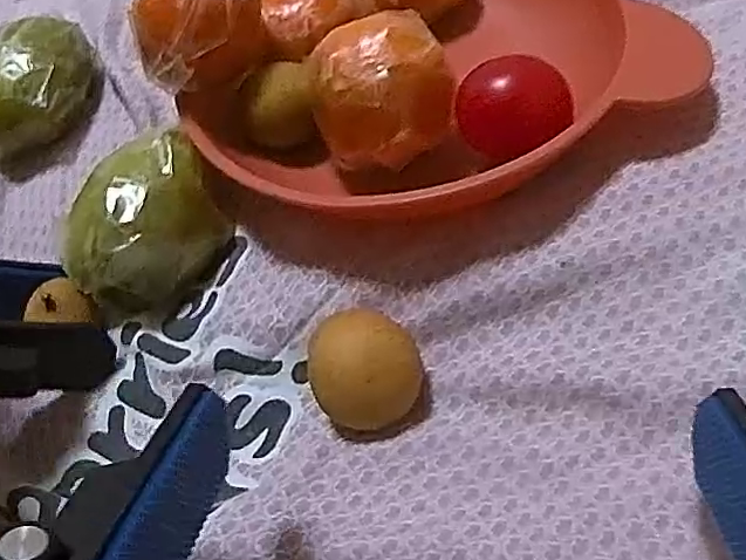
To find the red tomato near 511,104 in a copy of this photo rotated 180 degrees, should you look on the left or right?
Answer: left
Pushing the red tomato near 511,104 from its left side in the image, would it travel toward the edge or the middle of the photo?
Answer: the edge
